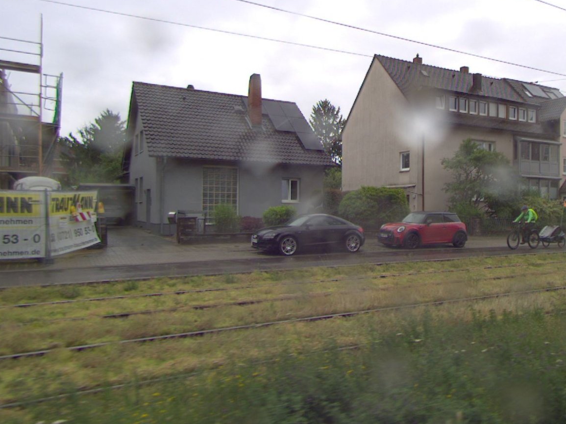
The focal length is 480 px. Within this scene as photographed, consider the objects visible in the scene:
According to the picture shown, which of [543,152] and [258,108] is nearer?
[258,108]

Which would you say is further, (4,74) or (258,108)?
(258,108)

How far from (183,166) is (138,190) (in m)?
5.32

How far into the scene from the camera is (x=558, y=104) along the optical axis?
34.8 m

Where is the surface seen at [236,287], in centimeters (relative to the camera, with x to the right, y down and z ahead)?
(-84, 135, 912)

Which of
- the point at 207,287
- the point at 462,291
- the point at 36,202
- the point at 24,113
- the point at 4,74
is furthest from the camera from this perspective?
the point at 4,74

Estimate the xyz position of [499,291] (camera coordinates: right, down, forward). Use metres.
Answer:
(3.80, 1.34, 8.12)

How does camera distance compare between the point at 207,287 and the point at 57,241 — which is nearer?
the point at 207,287

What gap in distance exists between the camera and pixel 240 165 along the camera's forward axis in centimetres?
2512

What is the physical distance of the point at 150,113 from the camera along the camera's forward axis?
25.0 m

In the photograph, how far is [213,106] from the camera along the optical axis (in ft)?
90.3

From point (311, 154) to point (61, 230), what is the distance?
14.3 meters

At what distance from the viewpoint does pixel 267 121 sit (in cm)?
2791

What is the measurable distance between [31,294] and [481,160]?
24.9 meters

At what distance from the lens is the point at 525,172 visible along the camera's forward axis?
3284cm

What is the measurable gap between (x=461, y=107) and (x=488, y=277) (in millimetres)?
25162

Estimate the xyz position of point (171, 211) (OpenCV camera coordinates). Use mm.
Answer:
(-4820, -38, 21895)

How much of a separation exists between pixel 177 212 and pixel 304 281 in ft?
37.3

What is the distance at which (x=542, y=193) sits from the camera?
1157 inches

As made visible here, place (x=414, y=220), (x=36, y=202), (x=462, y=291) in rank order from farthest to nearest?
(x=414, y=220) > (x=36, y=202) > (x=462, y=291)

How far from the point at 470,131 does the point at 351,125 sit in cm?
924

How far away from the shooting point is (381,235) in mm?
18896

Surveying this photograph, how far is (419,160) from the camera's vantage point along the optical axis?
29.9 meters
